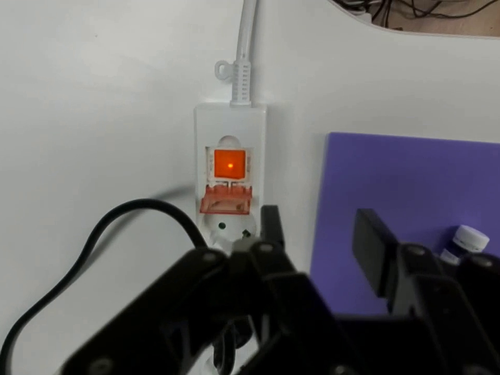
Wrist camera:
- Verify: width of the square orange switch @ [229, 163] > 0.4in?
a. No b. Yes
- b. Yes
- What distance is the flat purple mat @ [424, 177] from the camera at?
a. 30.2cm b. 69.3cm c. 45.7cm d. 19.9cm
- a. 30.2cm
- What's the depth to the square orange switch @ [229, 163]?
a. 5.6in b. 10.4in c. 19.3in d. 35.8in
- b. 10.4in
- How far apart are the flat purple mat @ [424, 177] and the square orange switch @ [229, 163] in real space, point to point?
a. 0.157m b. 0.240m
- a. 0.157m
